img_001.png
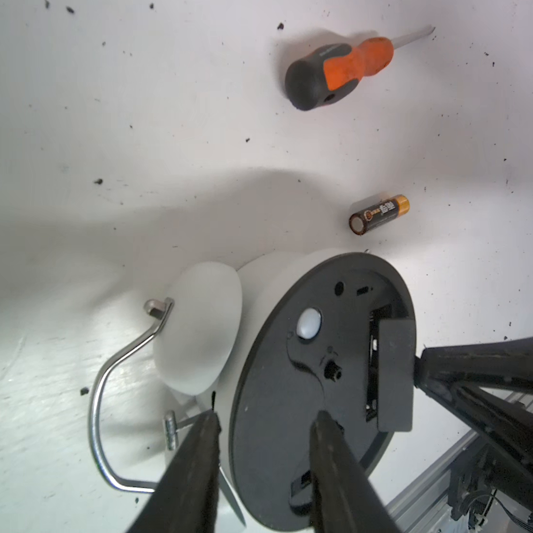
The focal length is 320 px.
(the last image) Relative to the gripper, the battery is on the right.
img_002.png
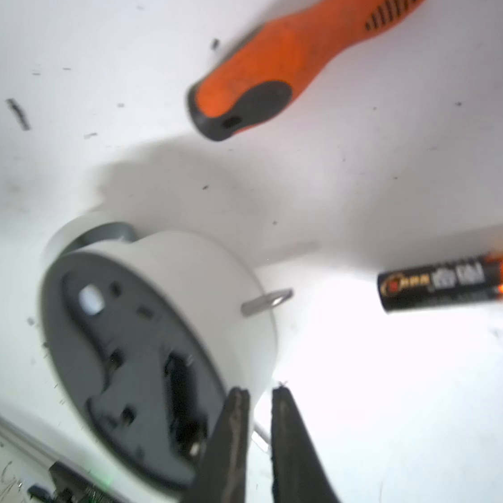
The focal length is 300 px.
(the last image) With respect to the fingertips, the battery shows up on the right side of the frame.
